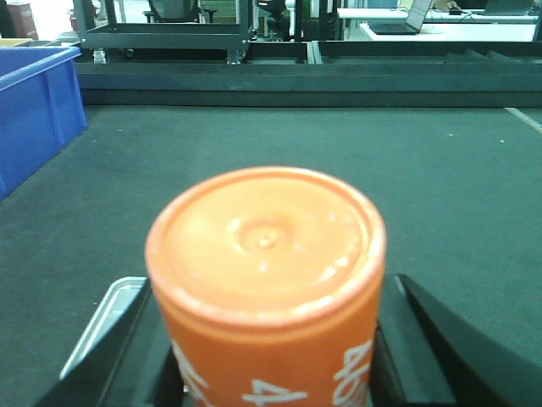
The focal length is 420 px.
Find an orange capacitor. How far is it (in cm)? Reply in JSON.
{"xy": [267, 280], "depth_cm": 7.1}
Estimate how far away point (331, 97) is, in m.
1.01
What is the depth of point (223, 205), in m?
0.09
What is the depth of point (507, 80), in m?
0.97
